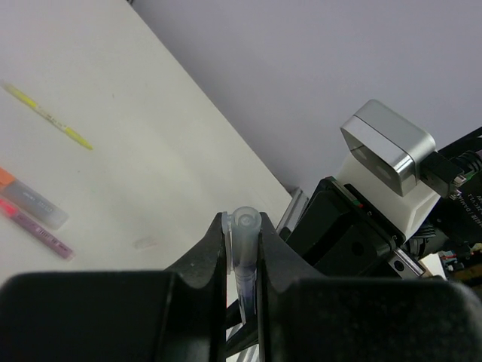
(1) When the yellow pen at (22,97) is dragged toward the photo's centre, which side of it leads, left or right?
Solution: right
(2) Using clock directions with 12 straight ahead, is the orange-ended stubby cap at (7,177) nearer 9 o'clock or 3 o'clock for someone in front of the camera facing it?
Solution: 3 o'clock
(3) If detections are sorted by top-left-origin y in descending order, which comes first, the slim purple pen at (12,213) or the yellow pen at (22,97)?
Solution: the slim purple pen
